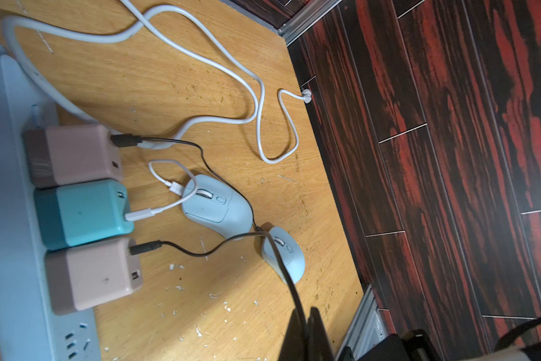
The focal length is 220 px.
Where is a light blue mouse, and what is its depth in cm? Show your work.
Pixel: (217, 207)
Endpoints: (194, 194), (251, 224)
Size in pixels = sqrt((251 - 194)^2 + (224 - 194)^2) = 64 px
Actual size: about 8.5 cm
Depth = focal length * actual size / size in pixels = 220 * 8.5 / 64 = 29.2 cm
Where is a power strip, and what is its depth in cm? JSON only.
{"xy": [50, 350], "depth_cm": 14.2}
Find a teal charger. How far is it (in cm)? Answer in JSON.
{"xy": [82, 210], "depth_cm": 15.0}
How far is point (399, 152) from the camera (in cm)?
53.2
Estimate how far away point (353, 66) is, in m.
0.541
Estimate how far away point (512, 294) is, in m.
0.479
